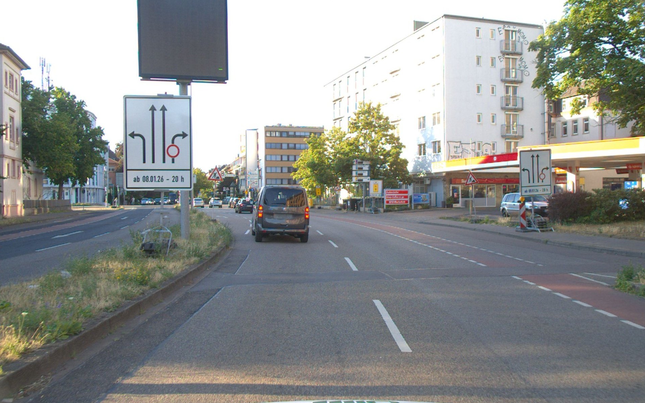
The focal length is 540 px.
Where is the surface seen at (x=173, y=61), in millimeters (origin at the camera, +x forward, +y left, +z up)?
(15410, 4222, 3760)

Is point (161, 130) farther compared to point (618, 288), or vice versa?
point (161, 130)

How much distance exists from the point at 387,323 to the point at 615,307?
3693 millimetres

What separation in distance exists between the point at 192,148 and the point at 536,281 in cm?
768

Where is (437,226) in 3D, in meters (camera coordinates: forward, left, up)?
(28.03, -5.95, -1.25)

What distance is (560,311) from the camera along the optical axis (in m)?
7.67

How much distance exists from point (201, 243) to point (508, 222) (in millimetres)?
19023

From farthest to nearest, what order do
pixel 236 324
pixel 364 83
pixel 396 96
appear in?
pixel 364 83 > pixel 396 96 > pixel 236 324

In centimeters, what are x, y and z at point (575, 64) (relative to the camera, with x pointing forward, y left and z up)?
(1683, -787, 405)

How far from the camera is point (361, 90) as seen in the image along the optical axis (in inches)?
2909

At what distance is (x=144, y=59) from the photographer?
1520cm

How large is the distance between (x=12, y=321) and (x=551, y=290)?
7982 mm

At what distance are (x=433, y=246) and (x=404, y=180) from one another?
38664mm

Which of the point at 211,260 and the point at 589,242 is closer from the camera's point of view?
the point at 211,260

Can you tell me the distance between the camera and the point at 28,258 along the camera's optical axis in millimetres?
13857

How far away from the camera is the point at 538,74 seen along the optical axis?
19.0m

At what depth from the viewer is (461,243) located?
1856 cm

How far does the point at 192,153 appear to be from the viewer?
40.1 ft

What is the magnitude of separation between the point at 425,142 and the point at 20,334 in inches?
2161

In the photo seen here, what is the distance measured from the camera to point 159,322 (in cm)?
663

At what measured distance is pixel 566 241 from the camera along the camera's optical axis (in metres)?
19.1

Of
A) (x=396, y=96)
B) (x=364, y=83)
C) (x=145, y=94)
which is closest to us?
(x=145, y=94)

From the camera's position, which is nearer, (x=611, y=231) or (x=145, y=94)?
(x=145, y=94)
